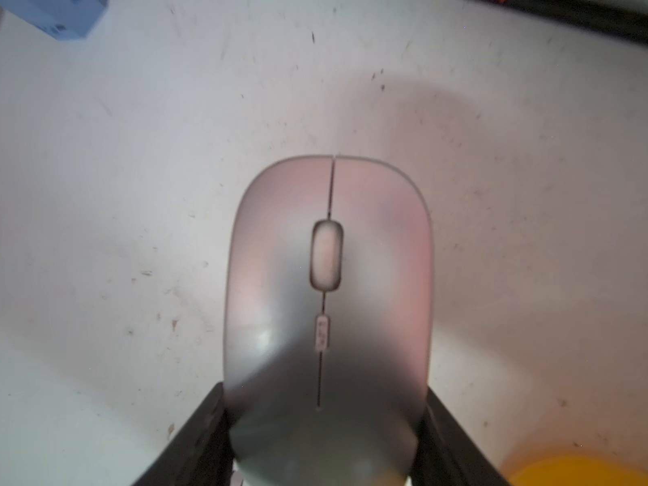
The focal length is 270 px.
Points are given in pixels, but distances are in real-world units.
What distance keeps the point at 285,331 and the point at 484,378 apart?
0.370ft

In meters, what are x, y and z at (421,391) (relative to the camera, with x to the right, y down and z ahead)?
(0.028, 0.040, 0.078)

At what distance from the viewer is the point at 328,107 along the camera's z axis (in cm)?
14.8

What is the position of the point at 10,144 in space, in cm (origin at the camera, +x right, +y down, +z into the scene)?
(-23.0, -6.8, 20.4)

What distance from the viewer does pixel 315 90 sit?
14.9 centimetres

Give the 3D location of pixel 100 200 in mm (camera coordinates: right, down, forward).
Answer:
(-150, -27, 185)

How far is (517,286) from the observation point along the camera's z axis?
0.419ft

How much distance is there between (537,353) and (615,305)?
0.04m

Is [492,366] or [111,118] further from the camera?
[111,118]

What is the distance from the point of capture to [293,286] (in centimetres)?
7.5

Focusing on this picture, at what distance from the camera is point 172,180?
0.17 meters

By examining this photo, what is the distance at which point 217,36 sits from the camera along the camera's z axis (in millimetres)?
163

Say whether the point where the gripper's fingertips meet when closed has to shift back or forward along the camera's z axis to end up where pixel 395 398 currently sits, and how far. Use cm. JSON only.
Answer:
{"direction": "back", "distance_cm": 1.9}

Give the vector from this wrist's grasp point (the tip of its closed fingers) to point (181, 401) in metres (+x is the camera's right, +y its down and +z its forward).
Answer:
(-0.092, 0.042, 0.077)

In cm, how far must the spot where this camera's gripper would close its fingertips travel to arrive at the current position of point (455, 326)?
7.5

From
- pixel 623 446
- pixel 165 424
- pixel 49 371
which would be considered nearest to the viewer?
pixel 623 446

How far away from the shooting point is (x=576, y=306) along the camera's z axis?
0.12 m

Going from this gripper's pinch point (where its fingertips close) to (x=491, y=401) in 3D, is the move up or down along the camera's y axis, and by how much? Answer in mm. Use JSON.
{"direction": "down", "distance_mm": 22}

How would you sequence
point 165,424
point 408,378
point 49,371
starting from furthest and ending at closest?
point 49,371 → point 165,424 → point 408,378

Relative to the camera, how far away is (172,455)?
6.6cm

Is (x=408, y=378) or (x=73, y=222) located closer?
(x=408, y=378)

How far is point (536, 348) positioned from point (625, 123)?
101 mm

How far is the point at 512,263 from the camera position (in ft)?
0.42

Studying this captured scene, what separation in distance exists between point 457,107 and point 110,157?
0.698 ft

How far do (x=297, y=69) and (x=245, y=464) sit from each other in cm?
16.6

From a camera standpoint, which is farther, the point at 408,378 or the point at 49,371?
the point at 49,371

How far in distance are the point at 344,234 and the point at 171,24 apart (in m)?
0.18
